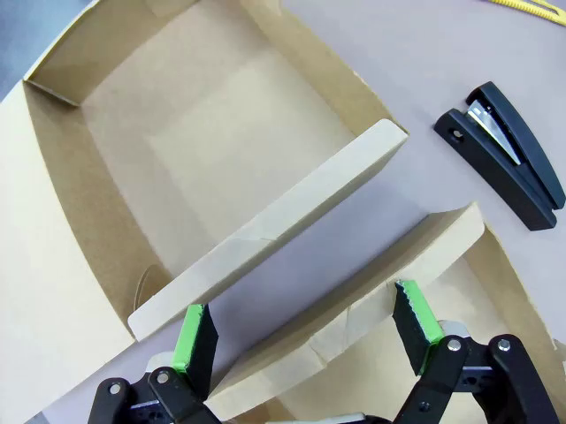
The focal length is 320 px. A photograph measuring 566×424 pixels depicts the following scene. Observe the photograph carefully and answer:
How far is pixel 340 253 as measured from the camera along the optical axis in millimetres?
237

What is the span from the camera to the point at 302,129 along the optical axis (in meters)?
0.244

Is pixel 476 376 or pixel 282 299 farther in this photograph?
pixel 282 299

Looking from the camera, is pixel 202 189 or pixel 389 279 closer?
pixel 389 279

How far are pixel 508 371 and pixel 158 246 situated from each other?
0.828 ft

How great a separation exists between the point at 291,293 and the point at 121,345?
0.424 feet

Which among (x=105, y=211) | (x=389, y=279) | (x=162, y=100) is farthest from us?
(x=162, y=100)

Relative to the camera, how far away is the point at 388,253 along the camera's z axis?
0.695 ft

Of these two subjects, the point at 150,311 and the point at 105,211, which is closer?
the point at 150,311

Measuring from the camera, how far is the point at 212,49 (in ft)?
0.849

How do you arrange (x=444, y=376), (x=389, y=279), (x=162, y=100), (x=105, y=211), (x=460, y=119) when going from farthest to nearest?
(x=162, y=100) > (x=105, y=211) > (x=460, y=119) > (x=389, y=279) > (x=444, y=376)

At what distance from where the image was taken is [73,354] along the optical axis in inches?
6.24

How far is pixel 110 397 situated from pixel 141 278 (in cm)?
14.6

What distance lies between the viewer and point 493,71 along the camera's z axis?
22.6 cm

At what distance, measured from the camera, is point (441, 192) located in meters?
0.229

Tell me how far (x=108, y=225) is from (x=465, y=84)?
314 mm

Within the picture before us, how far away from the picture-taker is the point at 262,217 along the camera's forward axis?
0.153 meters

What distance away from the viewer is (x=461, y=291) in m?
0.221

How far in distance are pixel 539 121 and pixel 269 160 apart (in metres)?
0.253

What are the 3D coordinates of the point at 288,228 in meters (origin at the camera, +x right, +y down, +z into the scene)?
(0.003, 0.006, 0.152)

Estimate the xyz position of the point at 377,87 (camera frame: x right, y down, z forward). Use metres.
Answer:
(0.077, -0.106, 0.240)

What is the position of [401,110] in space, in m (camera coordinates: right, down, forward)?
(0.095, -0.085, 0.237)

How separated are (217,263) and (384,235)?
134 millimetres
